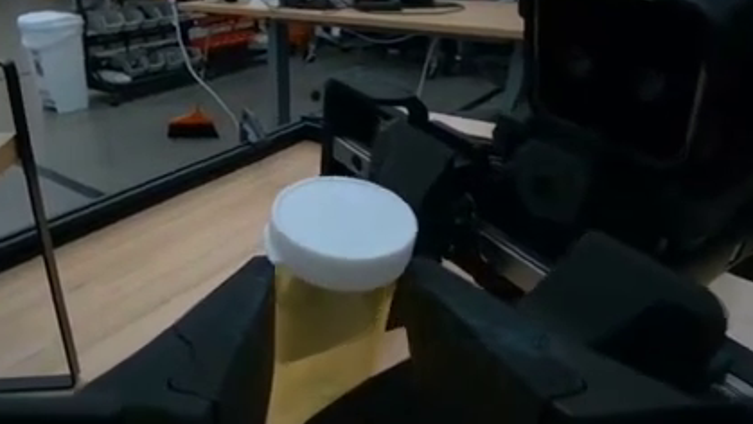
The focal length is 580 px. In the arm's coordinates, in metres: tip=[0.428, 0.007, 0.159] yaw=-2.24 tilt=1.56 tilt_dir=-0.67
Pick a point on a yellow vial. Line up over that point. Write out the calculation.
Yellow vial: at (344, 225)
Where the gripper would land: (346, 287)
Error right in the picture ≈ -0.002 m
Error up in the picture ≈ -0.004 m
Picture right, in the arm's axes = (cos(yaw), sin(yaw)) = (cos(-2.24), sin(-2.24)) = (-0.620, -0.784)
Picture up, in the arm's axes = (-sin(yaw), cos(yaw)) = (0.784, -0.620)
Move = error right * picture right + error up * picture up = -0.002 * (-0.620, -0.784) + (-0.004) * (0.784, -0.620) = (-0.002, 0.004) m
Target = tip + move = (0.428, 0.007) + (-0.002, 0.004) = (0.426, 0.011) m
Length of the move = sqrt((-0.002)^2 + 0.004^2) = 0.004 m
Lined up already (within 0.02 m)? 0.004 < 0.02, so yes
